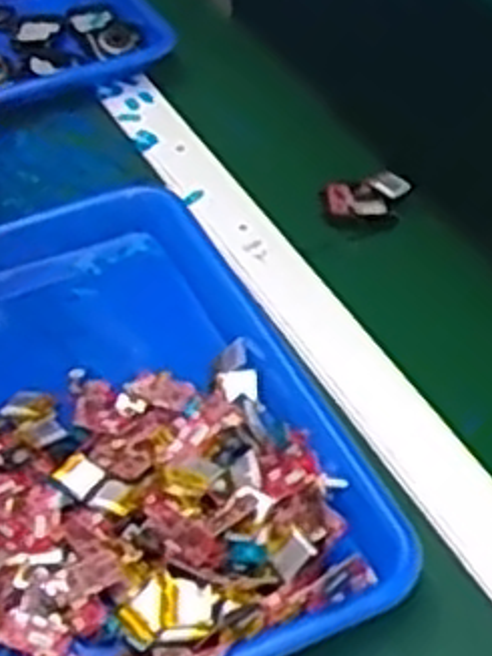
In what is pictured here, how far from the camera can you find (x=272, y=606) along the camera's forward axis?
1.756ft

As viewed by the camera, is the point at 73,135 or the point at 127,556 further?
the point at 73,135

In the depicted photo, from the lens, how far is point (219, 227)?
75.2 cm

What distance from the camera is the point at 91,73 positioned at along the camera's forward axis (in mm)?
845

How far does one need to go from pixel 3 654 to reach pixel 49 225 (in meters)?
0.27

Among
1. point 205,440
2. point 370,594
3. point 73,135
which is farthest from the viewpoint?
point 73,135

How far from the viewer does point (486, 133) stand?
49.58 inches

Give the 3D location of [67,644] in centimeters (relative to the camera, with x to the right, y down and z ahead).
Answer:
(-7.4, 13.3, 54.3)

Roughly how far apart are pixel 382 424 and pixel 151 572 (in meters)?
0.14

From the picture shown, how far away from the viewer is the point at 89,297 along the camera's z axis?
0.74m

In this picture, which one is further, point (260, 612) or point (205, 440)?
point (205, 440)

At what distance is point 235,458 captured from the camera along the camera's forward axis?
576mm

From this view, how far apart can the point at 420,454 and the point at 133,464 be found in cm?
14.8

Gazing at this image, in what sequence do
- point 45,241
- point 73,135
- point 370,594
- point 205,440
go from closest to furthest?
point 370,594 < point 205,440 < point 45,241 < point 73,135

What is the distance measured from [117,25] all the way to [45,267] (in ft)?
0.78

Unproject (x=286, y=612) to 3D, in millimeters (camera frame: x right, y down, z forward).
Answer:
(18, 120, 532)

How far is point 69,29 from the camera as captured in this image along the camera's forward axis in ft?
2.96

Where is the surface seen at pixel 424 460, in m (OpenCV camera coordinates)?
(0.092, 0.067, 0.626)

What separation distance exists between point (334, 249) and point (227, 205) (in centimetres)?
7.3

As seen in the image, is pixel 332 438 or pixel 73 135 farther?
pixel 73 135

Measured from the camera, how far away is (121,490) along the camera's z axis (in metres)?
0.58

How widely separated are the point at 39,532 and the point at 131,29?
0.44 metres

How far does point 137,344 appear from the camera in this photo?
2.420 feet
